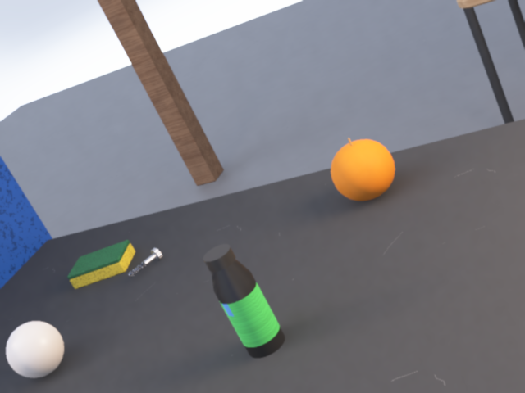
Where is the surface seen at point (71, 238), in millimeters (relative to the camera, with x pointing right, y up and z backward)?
(-333, -74, -1458)

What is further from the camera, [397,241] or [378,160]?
[378,160]

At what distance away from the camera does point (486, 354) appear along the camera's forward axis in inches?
28.16

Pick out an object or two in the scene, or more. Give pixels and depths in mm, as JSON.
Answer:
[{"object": "ball", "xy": [34, 350], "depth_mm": 1006}, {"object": "bolt", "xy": [146, 262], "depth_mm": 1188}]

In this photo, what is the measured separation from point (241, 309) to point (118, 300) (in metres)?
0.353

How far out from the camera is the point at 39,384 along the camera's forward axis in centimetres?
103.1

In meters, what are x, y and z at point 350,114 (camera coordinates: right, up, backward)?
(0.348, 0.326, -3.301)

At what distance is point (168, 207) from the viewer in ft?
10.781

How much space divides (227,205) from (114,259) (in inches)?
7.43

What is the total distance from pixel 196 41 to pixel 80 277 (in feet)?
16.454

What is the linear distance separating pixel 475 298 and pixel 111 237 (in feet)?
2.427

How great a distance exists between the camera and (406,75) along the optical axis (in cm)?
340.8

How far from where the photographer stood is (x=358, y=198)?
1054 millimetres

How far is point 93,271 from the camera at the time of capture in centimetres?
122.7

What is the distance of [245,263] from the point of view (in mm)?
1073

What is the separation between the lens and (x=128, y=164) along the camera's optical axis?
4057mm

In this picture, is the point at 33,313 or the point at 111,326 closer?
the point at 111,326

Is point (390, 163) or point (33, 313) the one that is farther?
point (33, 313)
